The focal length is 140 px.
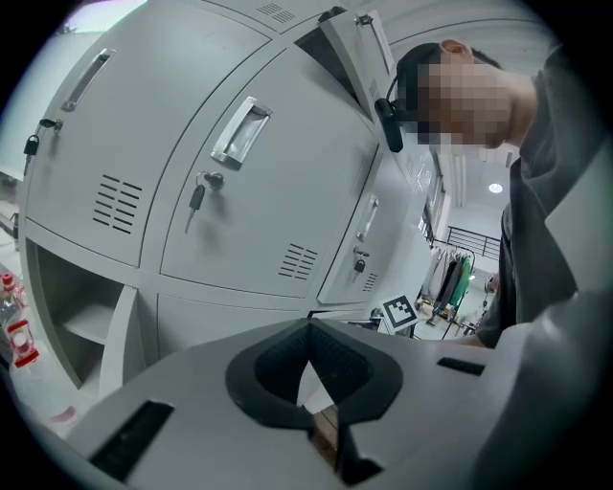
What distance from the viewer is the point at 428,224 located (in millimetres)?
2959

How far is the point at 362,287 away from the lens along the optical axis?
409 mm

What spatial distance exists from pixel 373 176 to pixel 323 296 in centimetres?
30.7

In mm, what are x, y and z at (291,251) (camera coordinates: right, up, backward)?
(-24, -10, -251)

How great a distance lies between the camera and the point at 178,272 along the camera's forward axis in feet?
0.522

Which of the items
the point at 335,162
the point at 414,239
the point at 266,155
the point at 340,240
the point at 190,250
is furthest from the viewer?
the point at 414,239

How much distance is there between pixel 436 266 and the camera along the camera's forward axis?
4.700 ft

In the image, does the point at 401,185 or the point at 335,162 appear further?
the point at 401,185

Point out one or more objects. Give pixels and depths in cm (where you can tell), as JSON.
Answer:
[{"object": "open locker door", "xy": [352, 57]}, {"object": "recessed handle", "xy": [239, 134], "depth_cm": 15.5}, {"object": "white locker bank", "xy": [287, 182], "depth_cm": 21.3}, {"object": "key", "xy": [196, 196], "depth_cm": 12.5}]

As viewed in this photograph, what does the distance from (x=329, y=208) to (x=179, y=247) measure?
250 mm

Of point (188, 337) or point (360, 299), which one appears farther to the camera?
point (360, 299)

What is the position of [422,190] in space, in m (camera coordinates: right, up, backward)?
(0.713, 0.332, -0.706)

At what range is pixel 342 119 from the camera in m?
0.229

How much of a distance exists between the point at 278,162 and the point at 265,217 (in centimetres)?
8.6

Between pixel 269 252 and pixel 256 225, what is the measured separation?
0.161ft

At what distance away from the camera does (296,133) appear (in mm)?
195

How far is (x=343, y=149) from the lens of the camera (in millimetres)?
250

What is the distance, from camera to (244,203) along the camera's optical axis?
18.8 centimetres
